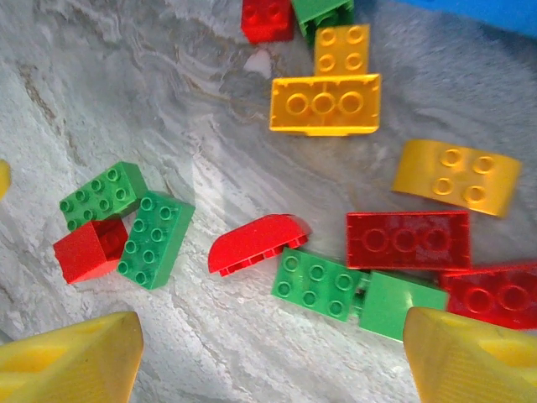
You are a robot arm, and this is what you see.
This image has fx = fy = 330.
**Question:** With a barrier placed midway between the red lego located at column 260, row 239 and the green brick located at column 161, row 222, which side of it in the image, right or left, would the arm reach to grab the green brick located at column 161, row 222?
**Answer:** left

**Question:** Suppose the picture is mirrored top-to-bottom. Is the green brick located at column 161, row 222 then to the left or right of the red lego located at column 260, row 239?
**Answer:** left

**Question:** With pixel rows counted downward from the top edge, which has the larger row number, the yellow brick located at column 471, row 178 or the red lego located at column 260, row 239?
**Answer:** the red lego

